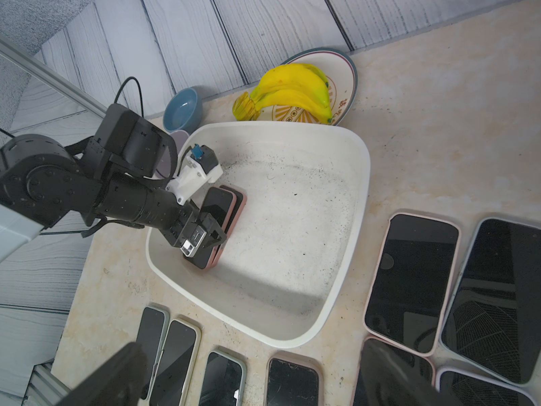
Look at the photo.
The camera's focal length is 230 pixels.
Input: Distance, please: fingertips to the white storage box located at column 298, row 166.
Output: Distance is 33.8cm.
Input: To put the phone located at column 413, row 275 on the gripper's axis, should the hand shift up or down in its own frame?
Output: Shift down.
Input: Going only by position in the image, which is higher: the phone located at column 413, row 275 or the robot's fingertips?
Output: In the image, the phone located at column 413, row 275 appears higher than the robot's fingertips.
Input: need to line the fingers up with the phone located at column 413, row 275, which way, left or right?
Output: The answer is right.
